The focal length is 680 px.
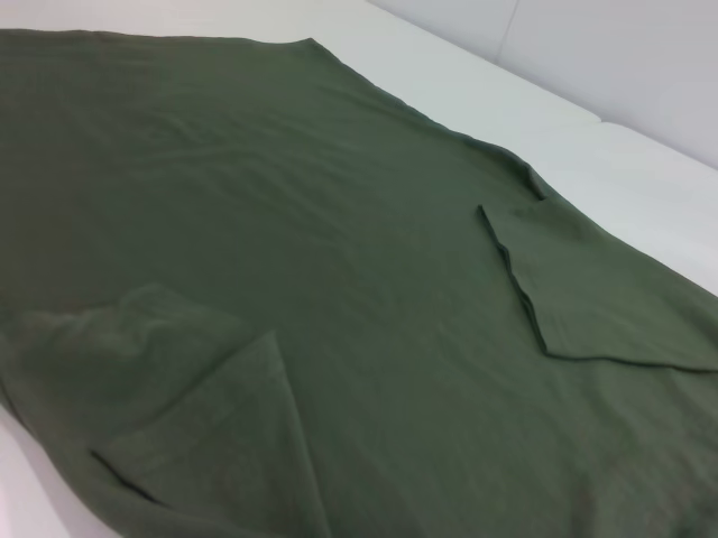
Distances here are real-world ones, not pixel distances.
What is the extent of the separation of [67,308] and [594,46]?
804mm

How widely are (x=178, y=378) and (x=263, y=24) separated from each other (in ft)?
2.16

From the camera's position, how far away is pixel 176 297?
0.35 metres

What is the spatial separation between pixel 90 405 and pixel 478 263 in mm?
275

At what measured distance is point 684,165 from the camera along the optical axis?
814mm

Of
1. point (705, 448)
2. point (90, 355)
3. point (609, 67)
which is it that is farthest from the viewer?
point (609, 67)

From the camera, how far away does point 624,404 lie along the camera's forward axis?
0.37 metres

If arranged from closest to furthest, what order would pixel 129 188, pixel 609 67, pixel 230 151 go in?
pixel 129 188 < pixel 230 151 < pixel 609 67

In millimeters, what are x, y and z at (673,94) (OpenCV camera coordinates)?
(399, -222, 856)

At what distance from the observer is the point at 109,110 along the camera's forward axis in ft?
1.71

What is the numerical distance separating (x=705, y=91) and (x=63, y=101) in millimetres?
721

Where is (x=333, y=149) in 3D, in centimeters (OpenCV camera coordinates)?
(-1.5, -10.3, 56.8)

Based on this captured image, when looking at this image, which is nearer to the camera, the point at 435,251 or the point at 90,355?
the point at 90,355

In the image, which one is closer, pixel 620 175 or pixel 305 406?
pixel 305 406

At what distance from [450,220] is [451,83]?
1.293 ft

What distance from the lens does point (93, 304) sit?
32.9 cm

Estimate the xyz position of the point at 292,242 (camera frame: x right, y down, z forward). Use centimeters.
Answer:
(-3.7, -1.9, 42.5)

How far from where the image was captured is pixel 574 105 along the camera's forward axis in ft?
3.03

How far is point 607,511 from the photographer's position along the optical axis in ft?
0.99

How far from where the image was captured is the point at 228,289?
14.43 inches

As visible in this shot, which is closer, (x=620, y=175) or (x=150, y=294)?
(x=150, y=294)

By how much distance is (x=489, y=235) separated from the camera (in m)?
0.51

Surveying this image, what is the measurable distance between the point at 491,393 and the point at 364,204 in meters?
0.20
